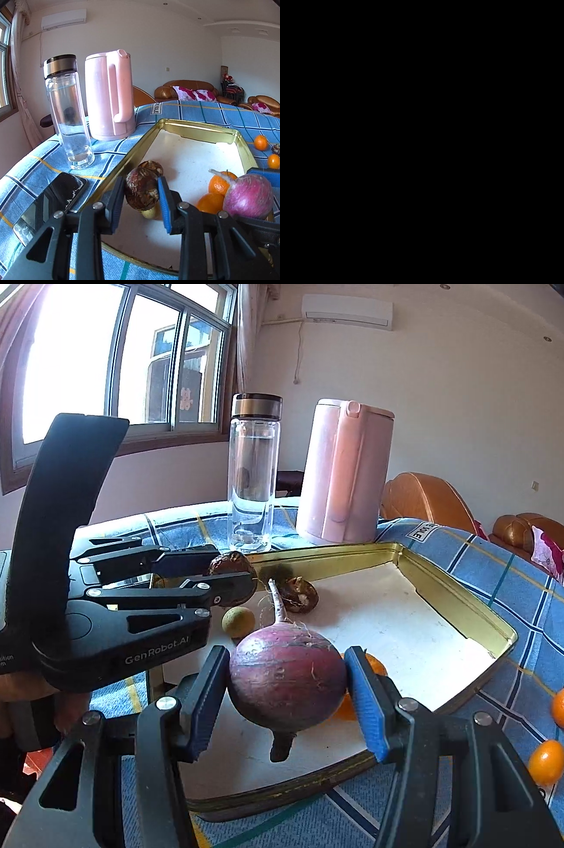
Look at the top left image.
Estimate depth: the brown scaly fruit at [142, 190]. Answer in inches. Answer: 4.1
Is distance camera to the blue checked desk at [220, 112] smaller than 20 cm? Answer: No.
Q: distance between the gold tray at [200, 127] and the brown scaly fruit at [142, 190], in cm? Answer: 23.7
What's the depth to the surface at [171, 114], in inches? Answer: 15.7
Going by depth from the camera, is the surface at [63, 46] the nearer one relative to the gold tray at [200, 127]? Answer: No.
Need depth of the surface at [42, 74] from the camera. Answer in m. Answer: 1.538
